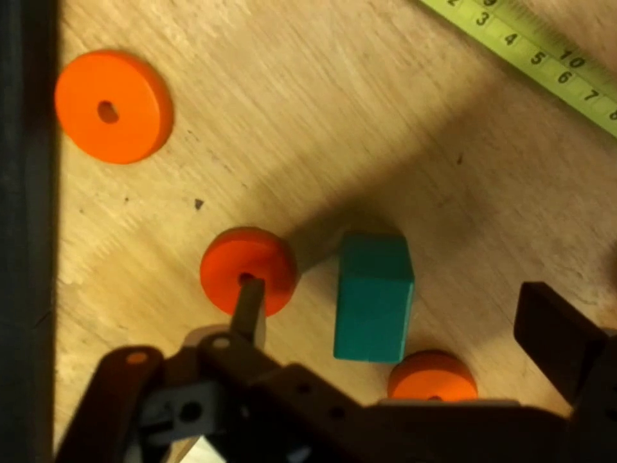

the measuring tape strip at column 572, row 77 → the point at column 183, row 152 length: 12.5 cm
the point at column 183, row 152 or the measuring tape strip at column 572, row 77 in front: the measuring tape strip at column 572, row 77
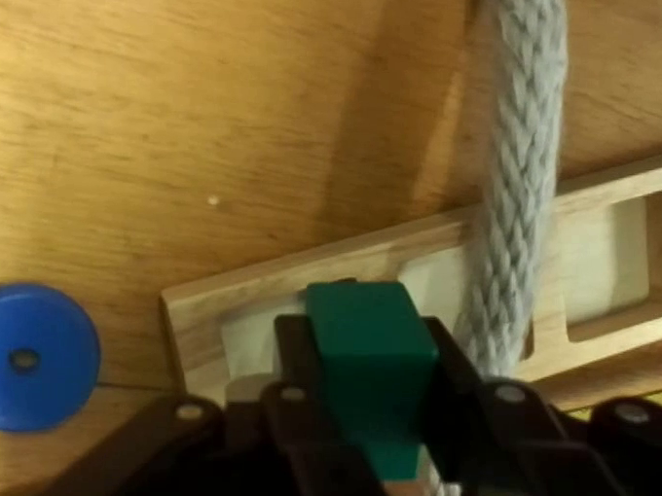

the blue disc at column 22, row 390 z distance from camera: 16.5 cm
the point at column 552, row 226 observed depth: 21.0 cm
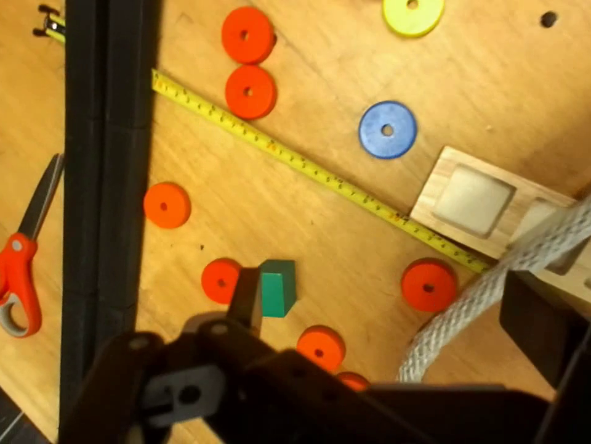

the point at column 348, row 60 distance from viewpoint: 29.8 cm
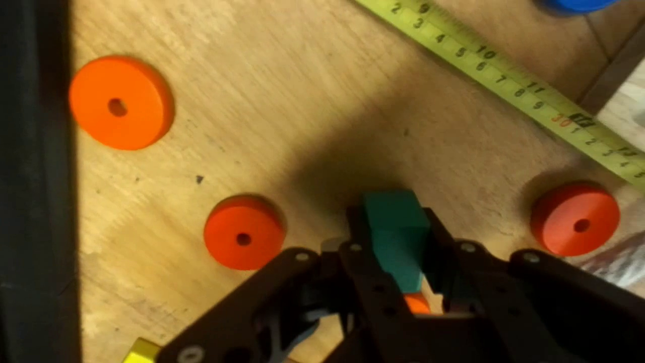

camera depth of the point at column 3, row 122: 14.0 cm
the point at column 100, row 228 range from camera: 17.8 cm
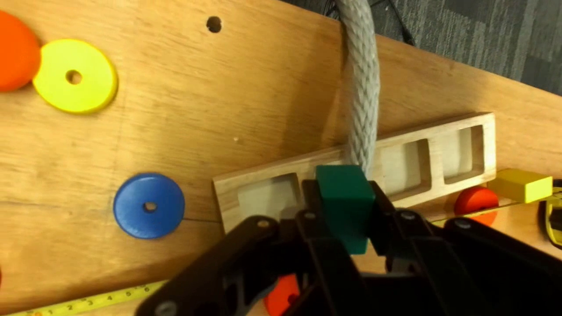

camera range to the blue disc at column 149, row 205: 18.3 cm
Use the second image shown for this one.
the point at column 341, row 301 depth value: 16.3 cm
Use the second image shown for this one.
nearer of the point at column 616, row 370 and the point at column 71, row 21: the point at column 71, row 21
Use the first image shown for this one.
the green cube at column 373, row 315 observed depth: 15.0 cm
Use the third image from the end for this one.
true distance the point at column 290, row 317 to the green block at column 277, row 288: 4.8 cm
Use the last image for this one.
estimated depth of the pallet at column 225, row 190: 18.6 cm
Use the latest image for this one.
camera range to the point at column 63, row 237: 17.6 cm
